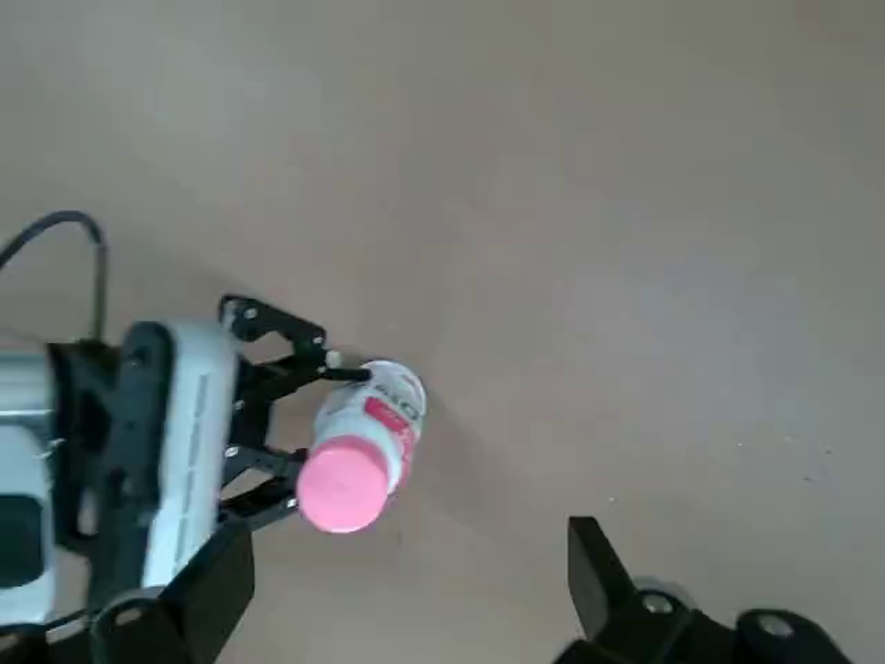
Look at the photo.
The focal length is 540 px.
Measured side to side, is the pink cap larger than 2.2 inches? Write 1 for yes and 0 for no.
0
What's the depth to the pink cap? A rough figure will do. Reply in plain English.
Looks like 9 inches.
